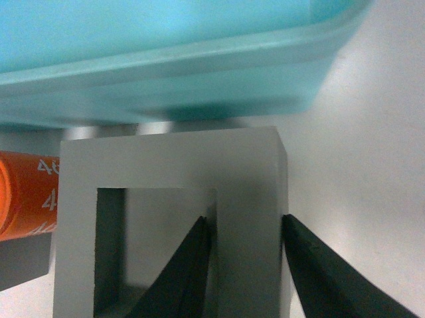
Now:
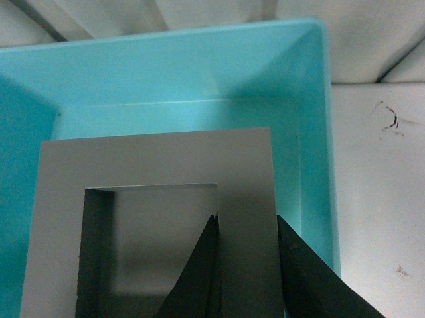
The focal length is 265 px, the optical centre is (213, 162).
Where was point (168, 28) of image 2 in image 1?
out of view
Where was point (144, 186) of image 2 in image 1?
moved
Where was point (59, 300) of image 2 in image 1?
moved
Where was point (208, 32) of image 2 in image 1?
out of view
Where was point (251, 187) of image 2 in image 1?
moved
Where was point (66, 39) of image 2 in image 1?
out of view
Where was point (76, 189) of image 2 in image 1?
moved
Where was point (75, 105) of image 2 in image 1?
out of view
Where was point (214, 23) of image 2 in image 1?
out of view
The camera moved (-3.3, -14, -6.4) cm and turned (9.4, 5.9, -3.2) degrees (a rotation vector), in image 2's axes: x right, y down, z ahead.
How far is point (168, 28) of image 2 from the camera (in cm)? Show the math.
Same point in image 1: out of view, so can't triangulate
Depth by eye ≈ 21.1 cm
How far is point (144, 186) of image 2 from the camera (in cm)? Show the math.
Same point in image 1: it moved, so can't triangulate
Depth by eye ≈ 9.5 cm
